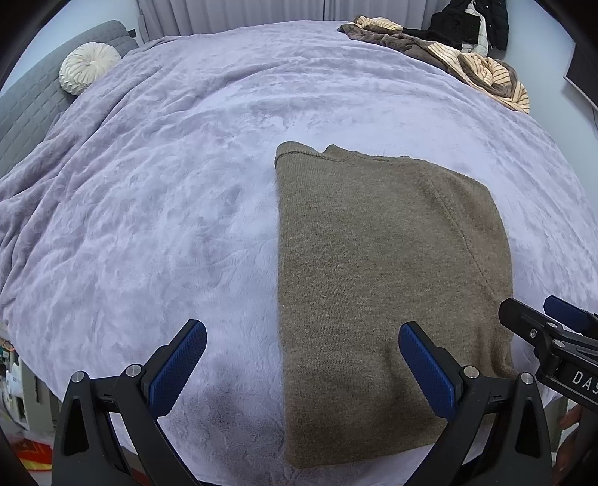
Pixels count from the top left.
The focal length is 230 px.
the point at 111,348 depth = 0.163 metres
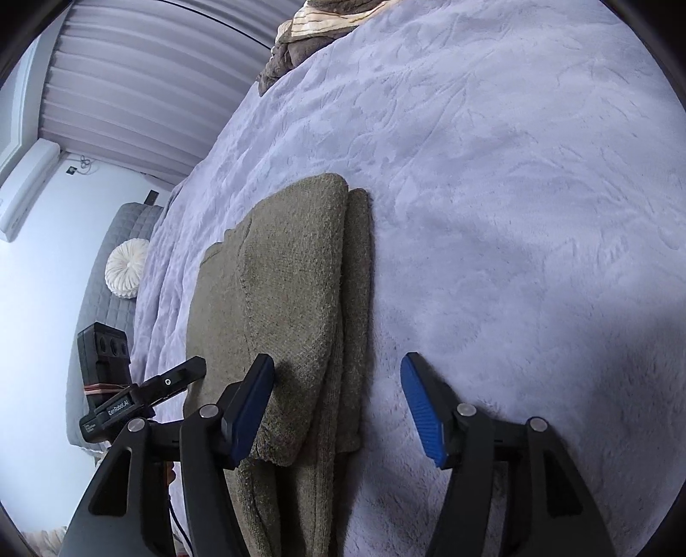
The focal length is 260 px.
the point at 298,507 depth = 0.099 metres
